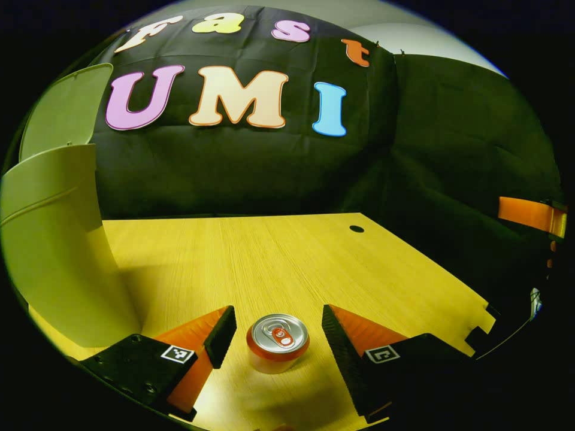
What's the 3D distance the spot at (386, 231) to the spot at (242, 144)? 58.4 centimeters
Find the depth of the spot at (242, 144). 59.4 centimeters
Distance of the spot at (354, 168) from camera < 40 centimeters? no
